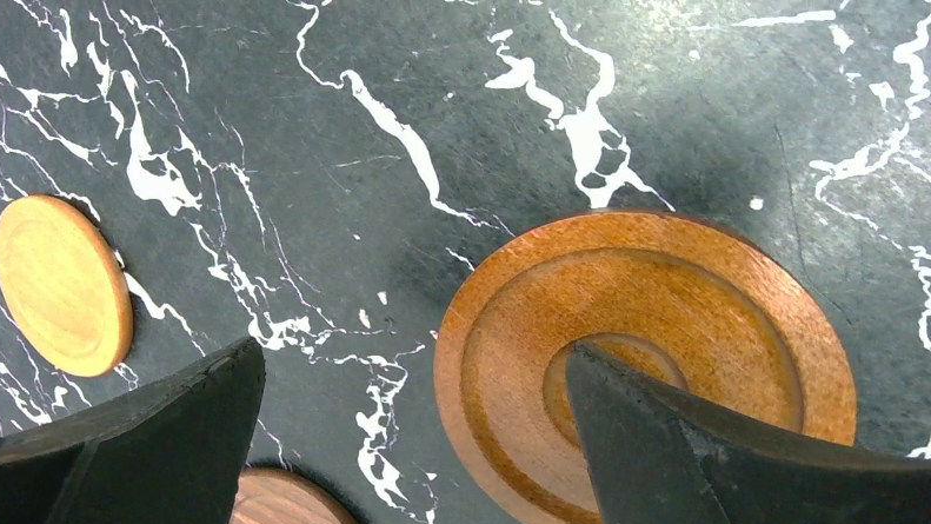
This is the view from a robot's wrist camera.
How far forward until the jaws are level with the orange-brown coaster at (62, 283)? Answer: The orange-brown coaster at (62, 283) is 7.1 centimetres ahead.
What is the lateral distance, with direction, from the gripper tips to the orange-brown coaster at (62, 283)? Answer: Probably 16.7 centimetres to the left.
